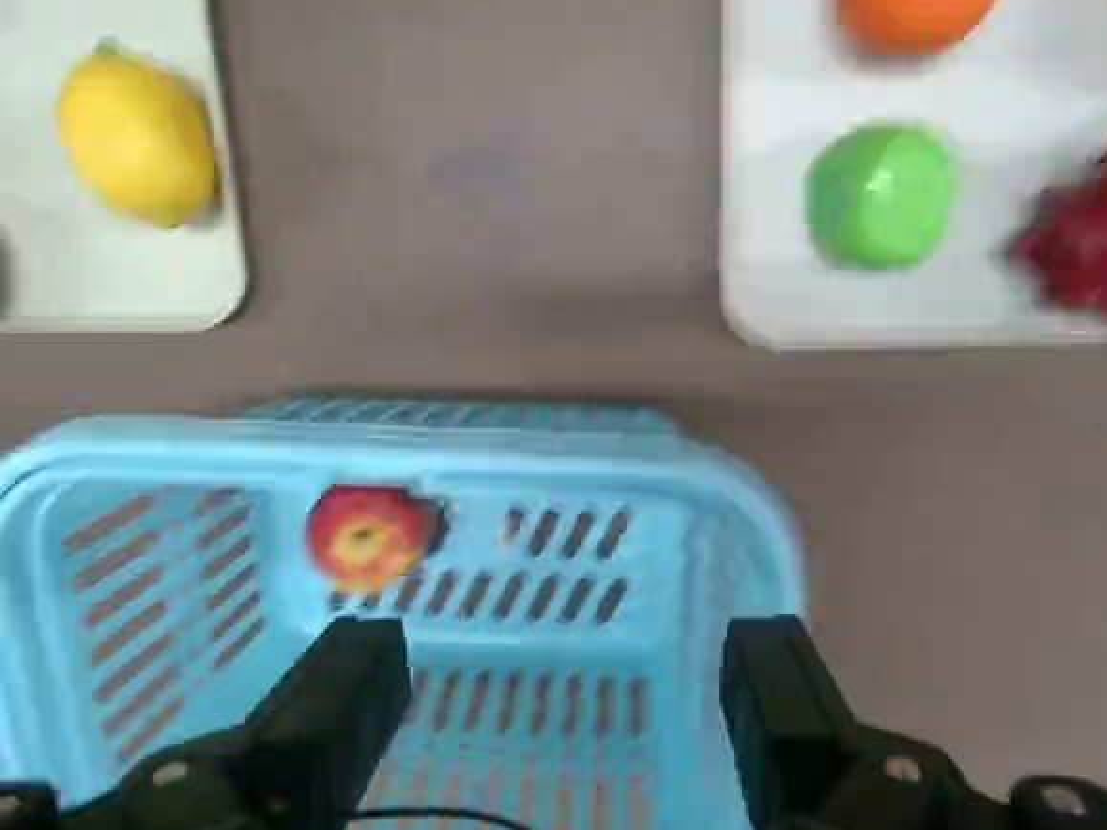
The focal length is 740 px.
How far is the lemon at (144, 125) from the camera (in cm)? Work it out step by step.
Real span: about 7.4 cm
Opposite edges: (112, 207), (167, 70)
Span in pixels = sqrt((167 - 112)^2 + (207 - 70)^2) = 148 px
Depth = focal length * real span / span in pixels = 740 * 7.4 / 148 = 37.0 cm
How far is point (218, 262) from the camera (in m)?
0.420
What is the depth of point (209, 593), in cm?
40.5
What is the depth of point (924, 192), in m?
0.337
